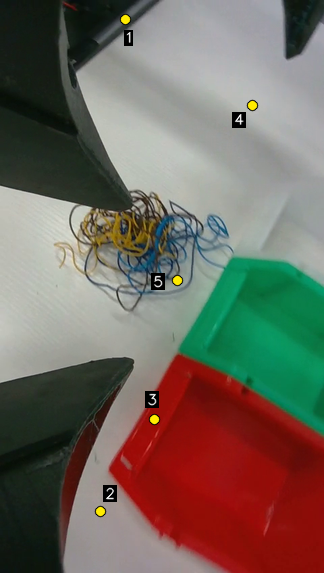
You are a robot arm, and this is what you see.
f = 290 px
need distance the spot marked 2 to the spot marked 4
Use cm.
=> 53 cm
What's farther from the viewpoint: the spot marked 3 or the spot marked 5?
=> the spot marked 5
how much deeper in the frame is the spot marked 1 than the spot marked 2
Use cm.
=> 15 cm
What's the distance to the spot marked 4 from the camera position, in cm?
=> 42 cm
